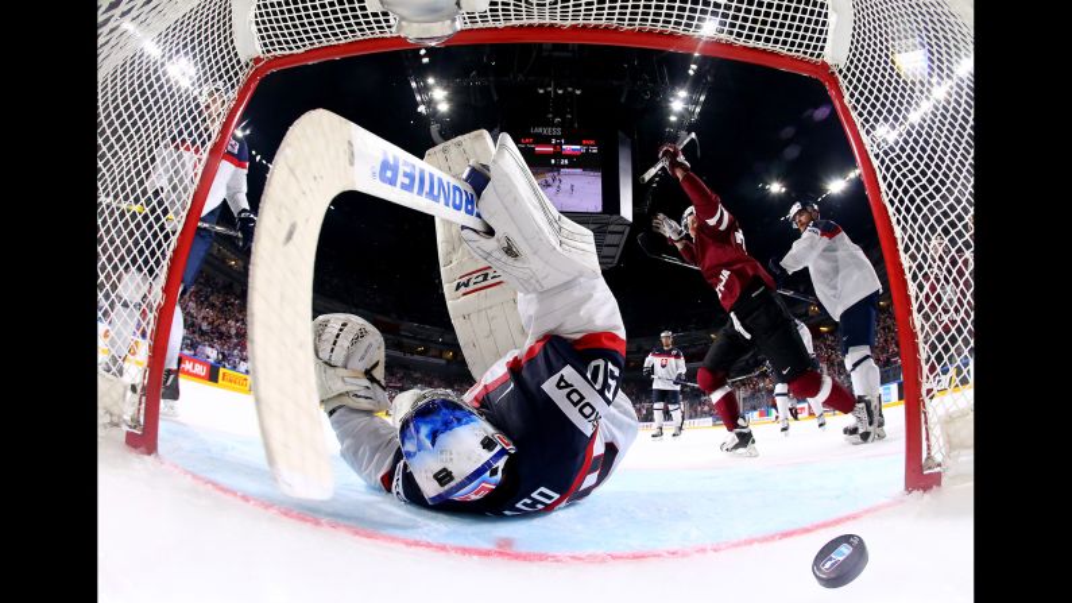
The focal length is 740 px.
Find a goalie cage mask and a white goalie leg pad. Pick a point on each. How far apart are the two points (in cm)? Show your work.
Goalie cage mask: pixel (452, 448), depth ≈ 139.2 cm
White goalie leg pad: pixel (471, 273), depth ≈ 213.6 cm
Offset in the image plane ≈ 36.1 cm
Depth offset = 213.6 - 139.2 = 74.4 cm
Total distance = √(offset in the image plane² + depth offset²) = √(36.1² + 74.4²) = 82.7 cm
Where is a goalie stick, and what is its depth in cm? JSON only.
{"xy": [290, 274], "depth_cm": 85.5}
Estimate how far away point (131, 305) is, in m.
1.834
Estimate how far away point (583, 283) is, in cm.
148.1
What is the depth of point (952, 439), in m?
1.688
